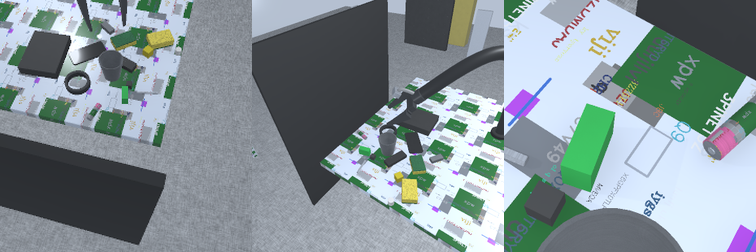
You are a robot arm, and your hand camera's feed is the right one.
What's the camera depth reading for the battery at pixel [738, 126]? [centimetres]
Around 37.9 cm.
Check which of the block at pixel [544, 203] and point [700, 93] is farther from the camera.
Point [700, 93] sits farther back.
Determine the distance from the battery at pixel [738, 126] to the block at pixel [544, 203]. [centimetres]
Roughly 16.7 cm in a straight line.
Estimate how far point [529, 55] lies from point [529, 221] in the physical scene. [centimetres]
roughly 15.4 cm
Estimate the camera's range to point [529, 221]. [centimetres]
Its depth is about 35.1 cm.
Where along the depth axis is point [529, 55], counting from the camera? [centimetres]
Estimated at 41.9 cm.
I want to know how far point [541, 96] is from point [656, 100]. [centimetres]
Straight line: 10.1 cm.
